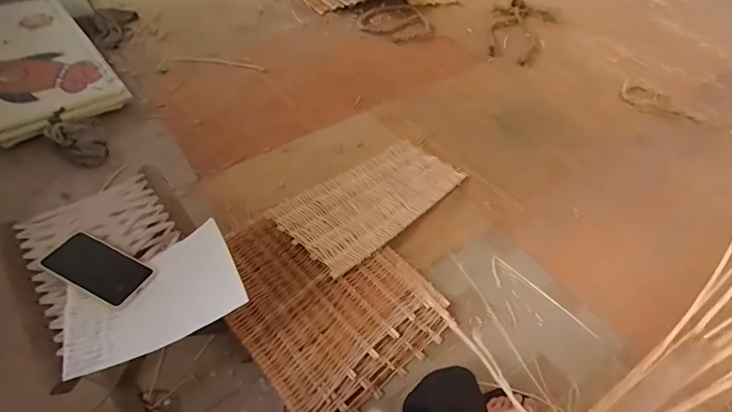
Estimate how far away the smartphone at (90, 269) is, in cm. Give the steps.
Opposite edges: (55, 247), (139, 291)
Physical size parallel to the image plane ≈ 15.0 cm
Size in the image = √((139 − 55)² + (291 − 247)²) = 95 px
Focal length ≈ 410 px
Distance from the camera = focal length × physical size ÷ size in the image = 410 × 15.0 ÷ 95 = 64.7 cm
